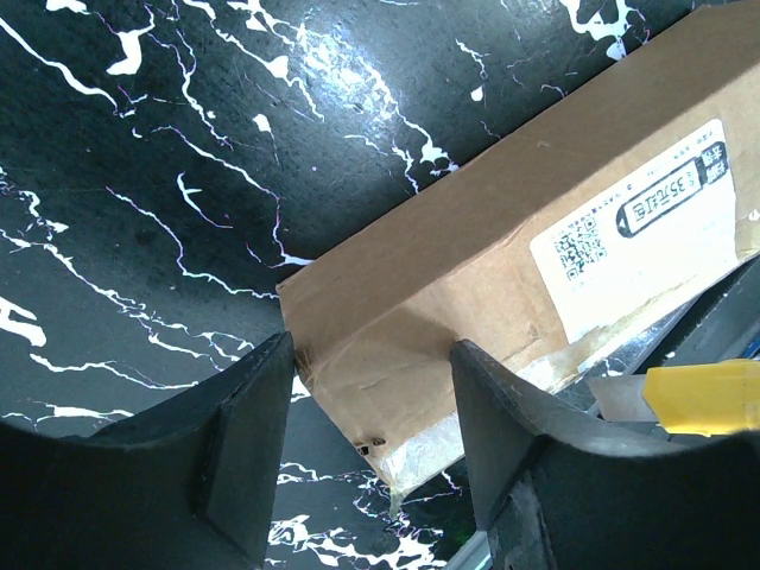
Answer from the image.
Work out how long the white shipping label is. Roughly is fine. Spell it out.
Eight centimetres

